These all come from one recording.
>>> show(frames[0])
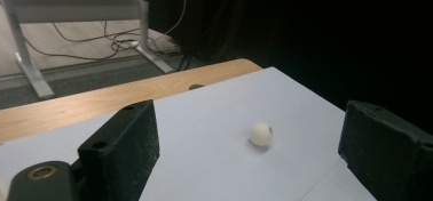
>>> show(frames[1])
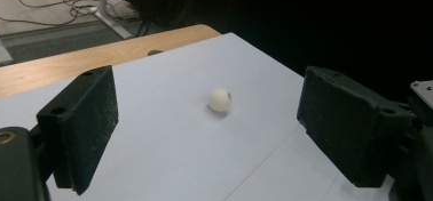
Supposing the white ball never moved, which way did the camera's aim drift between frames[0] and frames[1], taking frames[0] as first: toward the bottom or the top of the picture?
The bottom.
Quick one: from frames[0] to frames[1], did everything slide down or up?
Up.
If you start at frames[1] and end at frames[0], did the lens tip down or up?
Up.
